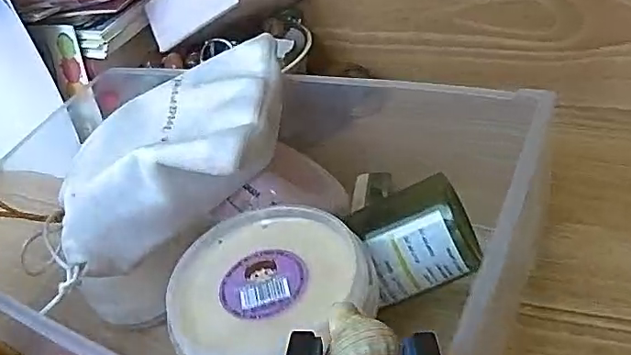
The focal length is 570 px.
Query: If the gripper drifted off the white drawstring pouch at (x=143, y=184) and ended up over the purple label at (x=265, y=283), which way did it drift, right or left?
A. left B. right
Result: B
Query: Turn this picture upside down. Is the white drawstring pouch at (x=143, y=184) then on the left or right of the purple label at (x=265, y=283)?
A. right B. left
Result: A
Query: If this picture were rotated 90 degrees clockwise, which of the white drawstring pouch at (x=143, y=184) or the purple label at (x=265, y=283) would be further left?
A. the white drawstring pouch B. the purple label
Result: B
